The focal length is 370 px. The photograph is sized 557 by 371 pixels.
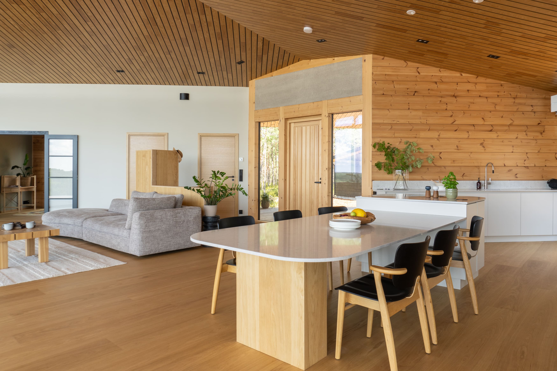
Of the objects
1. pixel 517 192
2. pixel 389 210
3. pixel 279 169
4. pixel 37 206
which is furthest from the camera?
pixel 37 206

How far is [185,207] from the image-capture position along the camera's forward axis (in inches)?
208

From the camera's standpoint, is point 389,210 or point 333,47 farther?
point 333,47

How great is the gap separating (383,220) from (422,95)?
4.03 meters

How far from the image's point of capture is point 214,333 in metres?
2.60

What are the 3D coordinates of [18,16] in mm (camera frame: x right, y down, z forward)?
(-3906, -2538, 5559)

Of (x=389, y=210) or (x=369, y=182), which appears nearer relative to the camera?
(x=389, y=210)

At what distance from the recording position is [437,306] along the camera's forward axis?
10.3ft

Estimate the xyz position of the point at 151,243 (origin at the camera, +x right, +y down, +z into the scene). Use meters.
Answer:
(-1.66, 0.76, 4.82)

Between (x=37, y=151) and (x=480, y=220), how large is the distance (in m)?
13.1

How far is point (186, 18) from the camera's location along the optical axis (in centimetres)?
555

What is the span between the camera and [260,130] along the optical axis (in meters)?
8.24

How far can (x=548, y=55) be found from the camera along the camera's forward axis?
511cm

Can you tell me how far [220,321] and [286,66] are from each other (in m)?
5.93

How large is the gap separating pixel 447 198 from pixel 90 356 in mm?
3395

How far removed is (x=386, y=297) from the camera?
2.12m

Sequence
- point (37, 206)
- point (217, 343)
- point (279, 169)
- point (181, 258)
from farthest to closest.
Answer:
point (37, 206) → point (279, 169) → point (181, 258) → point (217, 343)

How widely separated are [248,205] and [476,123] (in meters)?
4.79

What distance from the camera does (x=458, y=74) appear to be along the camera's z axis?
249 inches

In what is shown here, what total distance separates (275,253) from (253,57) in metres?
5.93

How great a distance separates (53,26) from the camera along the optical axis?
586cm

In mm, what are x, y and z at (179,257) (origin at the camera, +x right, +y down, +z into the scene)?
(-1317, 954, 4922)

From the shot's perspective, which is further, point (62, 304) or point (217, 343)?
point (62, 304)
